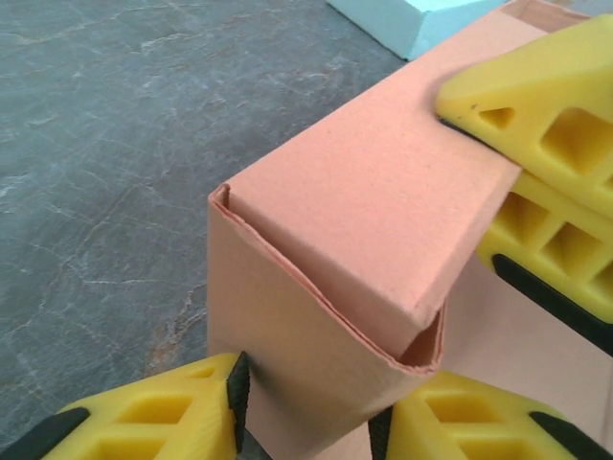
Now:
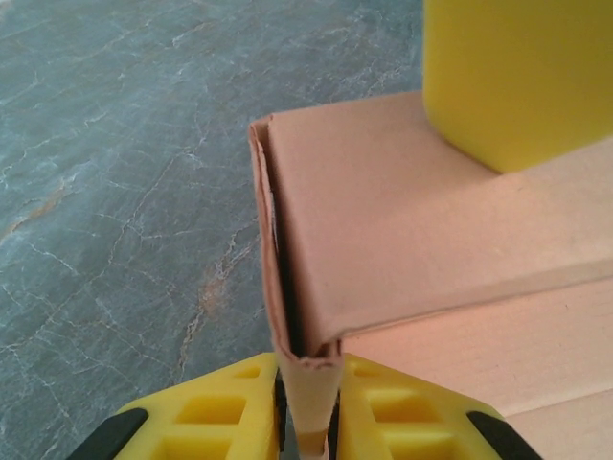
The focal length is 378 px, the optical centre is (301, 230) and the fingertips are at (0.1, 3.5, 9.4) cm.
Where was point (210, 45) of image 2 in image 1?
[183, 61]
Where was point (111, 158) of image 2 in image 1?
[55, 175]
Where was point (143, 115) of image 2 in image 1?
[98, 129]
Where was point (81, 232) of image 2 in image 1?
[7, 265]
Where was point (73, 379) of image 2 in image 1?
out of view
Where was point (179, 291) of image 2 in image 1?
[123, 354]
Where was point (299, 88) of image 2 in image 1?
[273, 131]
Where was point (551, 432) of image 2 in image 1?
out of view
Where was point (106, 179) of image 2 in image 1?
[46, 201]
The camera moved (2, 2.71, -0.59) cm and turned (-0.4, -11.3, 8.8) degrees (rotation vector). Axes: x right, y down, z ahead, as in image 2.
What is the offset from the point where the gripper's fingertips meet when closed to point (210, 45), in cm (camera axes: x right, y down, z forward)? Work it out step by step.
In image 1: (183, 61)
Lens distortion: small
Corrected for the turn = (183, 61) rotated by (0.4, 11.3, -8.8) degrees = (237, 79)
Parallax in y = 79 - 45 = 34 px
Pixels from centre = 79 - 230 = -151 px
Depth = (focal length · move down - pixels from centre · move ahead) / parallax = (378 · 2.71 - (-151) · (-0.59)) / 34 = (1024.38 - 89.09) / 34 = 935.29 / 34 = 27.5 cm
Right of the camera ≈ -6.7 cm
Down from the camera ≈ -13.6 cm
Offset = (right, down, depth) - fingertips = (-6.7, -13.6, 27.5) - (0.1, 3.5, 9.4) = (-6.8, -17.1, 18.1) cm
Between the fingers? no
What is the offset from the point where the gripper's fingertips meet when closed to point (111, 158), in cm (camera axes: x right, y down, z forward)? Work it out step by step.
In image 1: (55, 175)
Lens distortion: small
Corrected for the turn = (55, 175) rotated by (0.4, 11.3, -8.8) degrees = (145, 207)
Parallax in y = 207 - 158 = 49 px
Pixels from centre = 207 - 230 = -23 px
Depth = (focal length · move down - pixels from centre · move ahead) / parallax = (378 · 2.71 - (-23) · (-0.59)) / 49 = (1024.38 - 13.57) / 49 = 1010.81 / 49 = 20.6 cm
Right of the camera ≈ -10.5 cm
Down from the camera ≈ -4.0 cm
Offset = (right, down, depth) - fingertips = (-10.5, -4.0, 20.6) - (0.1, 3.5, 9.4) = (-10.6, -7.5, 11.2) cm
Between the fingers? no
